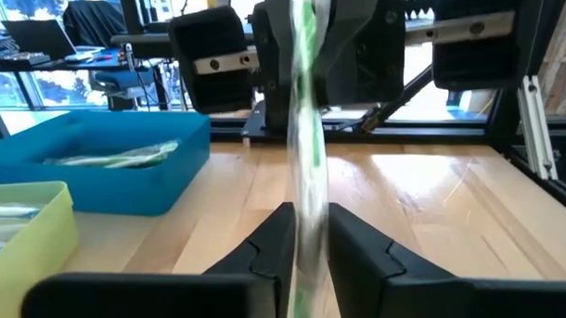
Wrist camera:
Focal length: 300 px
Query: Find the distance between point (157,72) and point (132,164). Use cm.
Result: 174.5 centimeters or so.
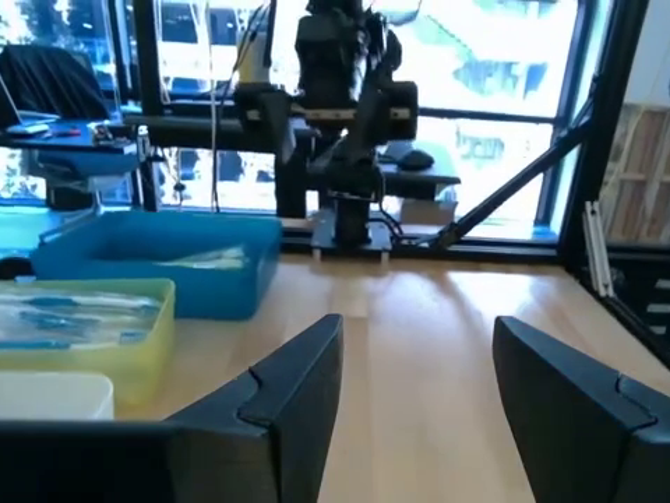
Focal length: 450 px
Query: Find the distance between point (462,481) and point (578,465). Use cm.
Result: 30.0 centimeters or so.
